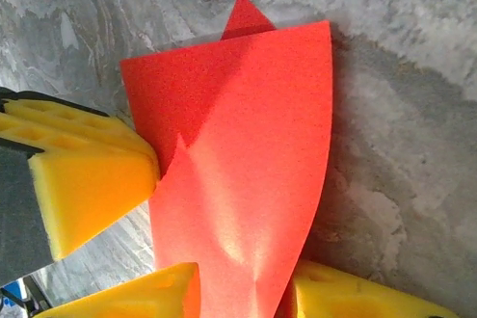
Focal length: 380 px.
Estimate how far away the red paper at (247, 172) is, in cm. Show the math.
Actual size ≈ 7.1 cm
Edge pixels: (224, 41), (273, 316)
Size in the image = sqrt((273 - 224)^2 + (316 - 41)^2) = 279 px
Depth = focal length * actual size / size in the image = 380 * 7.1 / 279 = 9.7 cm
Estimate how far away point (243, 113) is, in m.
0.095
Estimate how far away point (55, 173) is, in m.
0.109
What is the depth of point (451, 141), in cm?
6.3
